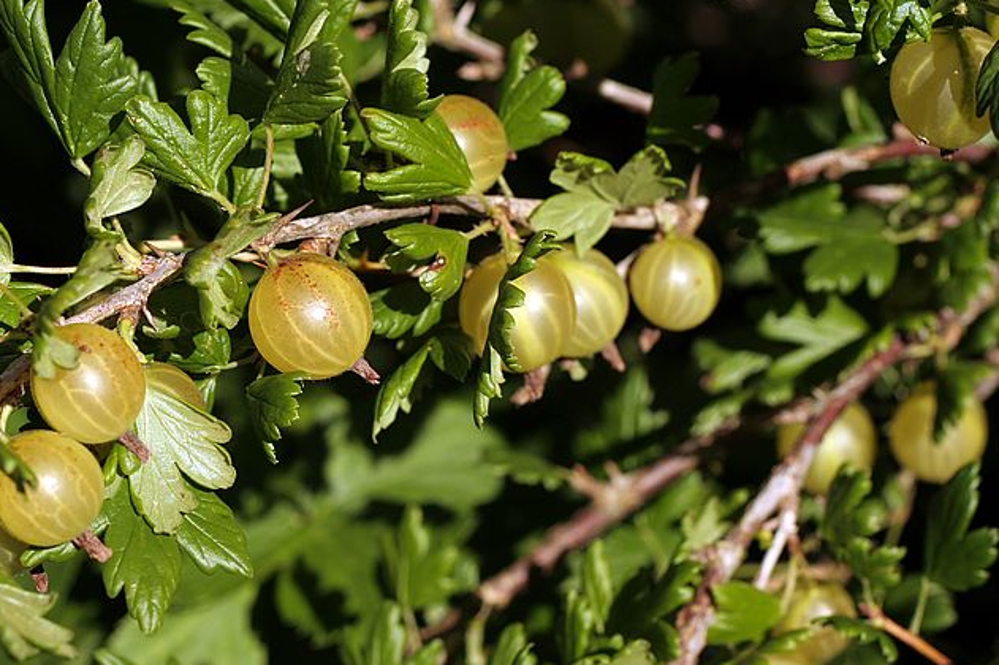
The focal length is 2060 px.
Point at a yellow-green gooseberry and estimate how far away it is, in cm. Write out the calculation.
Pixel: (311, 315)
Edges: (265, 273), (358, 360)
Apparent span = sqrt((358 - 265)^2 + (360 - 273)^2) = 127 px
Physical span ≈ 1.6 cm
Distance = focal length * physical span / apparent span = 2060 * 1.6 / 127 = 26.0 cm
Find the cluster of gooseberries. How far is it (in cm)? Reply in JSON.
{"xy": [51, 456], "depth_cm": 25.1}
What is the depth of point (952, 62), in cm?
26.4
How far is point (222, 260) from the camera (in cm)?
25.5
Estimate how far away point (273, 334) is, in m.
0.264
